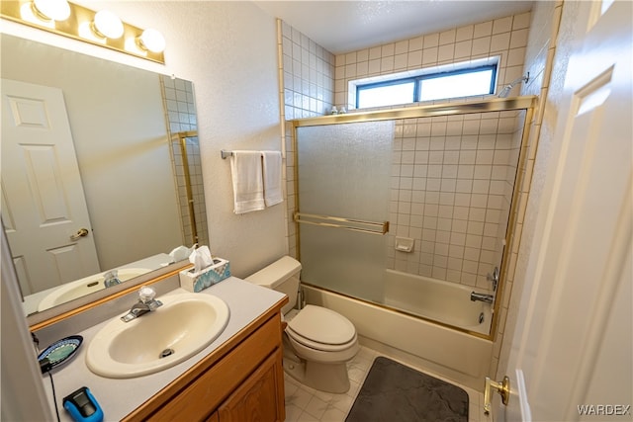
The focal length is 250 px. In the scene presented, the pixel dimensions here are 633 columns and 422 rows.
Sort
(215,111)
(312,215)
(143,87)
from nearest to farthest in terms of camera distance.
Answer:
(143,87) < (215,111) < (312,215)

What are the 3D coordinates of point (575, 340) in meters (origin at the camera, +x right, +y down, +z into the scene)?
(0.38, 0.19, 0.37)

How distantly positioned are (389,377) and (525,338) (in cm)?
145

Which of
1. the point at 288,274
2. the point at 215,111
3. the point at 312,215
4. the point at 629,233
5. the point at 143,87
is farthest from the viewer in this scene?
the point at 312,215

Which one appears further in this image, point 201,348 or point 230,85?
point 230,85

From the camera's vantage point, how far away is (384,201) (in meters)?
1.79

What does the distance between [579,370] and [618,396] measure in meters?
0.09

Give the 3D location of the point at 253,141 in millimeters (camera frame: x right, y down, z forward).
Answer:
(-424, -468, 1696)

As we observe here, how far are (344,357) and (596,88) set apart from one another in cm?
160

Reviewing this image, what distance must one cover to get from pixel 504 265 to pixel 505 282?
3.8 inches

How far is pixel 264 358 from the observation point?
115 centimetres

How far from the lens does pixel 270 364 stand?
1191 millimetres

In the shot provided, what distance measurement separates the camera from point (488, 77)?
6.63ft

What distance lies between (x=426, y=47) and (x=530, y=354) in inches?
89.4

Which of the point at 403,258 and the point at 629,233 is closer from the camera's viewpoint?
the point at 629,233

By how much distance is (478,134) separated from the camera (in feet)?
6.62

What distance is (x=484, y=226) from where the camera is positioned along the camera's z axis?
2.11 m

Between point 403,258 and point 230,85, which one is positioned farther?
point 403,258

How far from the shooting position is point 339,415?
4.95ft

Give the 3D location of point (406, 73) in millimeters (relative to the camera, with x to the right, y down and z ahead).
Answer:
(793, -1205, 2201)

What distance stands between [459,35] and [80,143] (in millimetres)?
2475

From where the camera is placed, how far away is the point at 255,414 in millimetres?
1146

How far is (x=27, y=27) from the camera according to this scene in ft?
2.76
